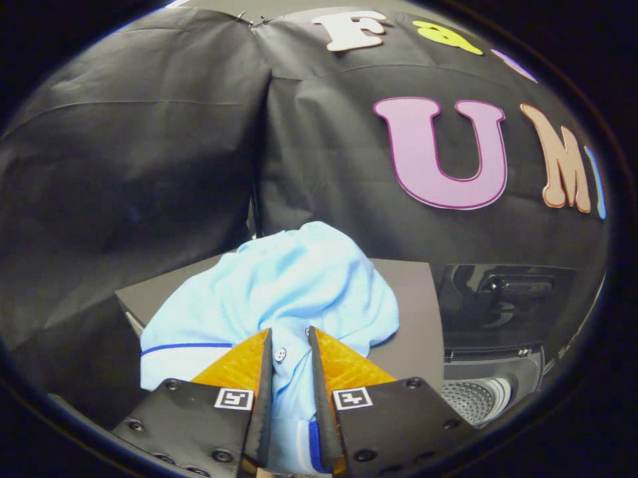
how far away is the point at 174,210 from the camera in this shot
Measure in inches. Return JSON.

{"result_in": 12.4}

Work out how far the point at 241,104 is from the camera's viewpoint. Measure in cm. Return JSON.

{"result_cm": 34.0}

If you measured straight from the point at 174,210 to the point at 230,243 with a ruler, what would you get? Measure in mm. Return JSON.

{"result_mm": 159}

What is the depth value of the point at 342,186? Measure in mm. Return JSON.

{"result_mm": 455}

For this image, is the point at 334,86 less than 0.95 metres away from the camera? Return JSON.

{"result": true}

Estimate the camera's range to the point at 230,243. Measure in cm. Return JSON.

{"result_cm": 44.5}

